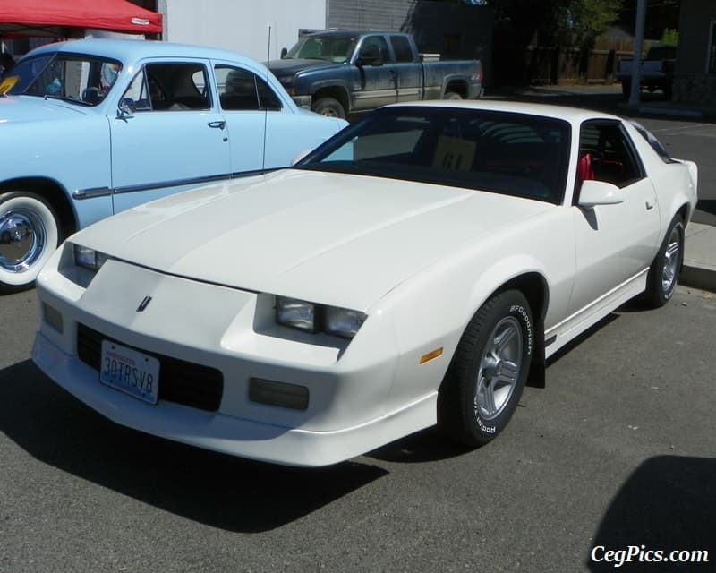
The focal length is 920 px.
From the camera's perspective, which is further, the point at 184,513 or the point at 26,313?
the point at 26,313

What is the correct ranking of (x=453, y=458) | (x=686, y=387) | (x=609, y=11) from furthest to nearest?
(x=609, y=11)
(x=686, y=387)
(x=453, y=458)

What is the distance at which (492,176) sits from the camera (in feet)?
15.5

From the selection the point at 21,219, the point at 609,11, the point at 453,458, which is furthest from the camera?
the point at 609,11

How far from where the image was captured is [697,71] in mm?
25031

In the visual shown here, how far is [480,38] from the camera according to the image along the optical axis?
3253 centimetres

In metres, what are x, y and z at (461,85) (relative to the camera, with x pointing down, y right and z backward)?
(-3.74, 1.92, -17.06)

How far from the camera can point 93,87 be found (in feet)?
22.4

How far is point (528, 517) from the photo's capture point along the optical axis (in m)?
3.48

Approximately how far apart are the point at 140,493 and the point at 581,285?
242 cm

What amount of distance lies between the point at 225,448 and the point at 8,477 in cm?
96

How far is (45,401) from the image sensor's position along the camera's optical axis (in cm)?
434

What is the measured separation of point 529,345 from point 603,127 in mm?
1892

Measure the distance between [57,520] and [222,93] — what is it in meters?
4.82

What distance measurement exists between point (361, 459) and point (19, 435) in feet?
4.88

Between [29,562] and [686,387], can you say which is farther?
[686,387]

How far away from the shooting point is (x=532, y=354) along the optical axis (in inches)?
171

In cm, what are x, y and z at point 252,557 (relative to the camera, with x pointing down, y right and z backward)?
(92, -36, -312)

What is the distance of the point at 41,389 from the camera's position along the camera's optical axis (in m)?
4.47

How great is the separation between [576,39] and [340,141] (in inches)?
1352

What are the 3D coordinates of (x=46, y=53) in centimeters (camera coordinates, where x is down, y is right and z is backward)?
(-186, -248, -730)

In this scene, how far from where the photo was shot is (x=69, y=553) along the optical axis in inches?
122

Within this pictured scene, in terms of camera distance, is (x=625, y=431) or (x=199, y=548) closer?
(x=199, y=548)
